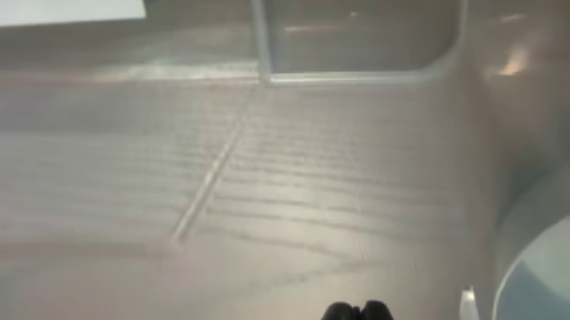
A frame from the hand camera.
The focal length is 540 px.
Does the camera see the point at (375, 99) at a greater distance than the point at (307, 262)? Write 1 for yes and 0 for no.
0
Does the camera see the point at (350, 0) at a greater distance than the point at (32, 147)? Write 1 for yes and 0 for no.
0
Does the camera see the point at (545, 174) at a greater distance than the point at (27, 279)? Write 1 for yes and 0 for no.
0
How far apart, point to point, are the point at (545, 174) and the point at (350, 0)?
Approximately 10.9 cm.
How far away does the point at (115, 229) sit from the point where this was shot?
26.1 cm or so.
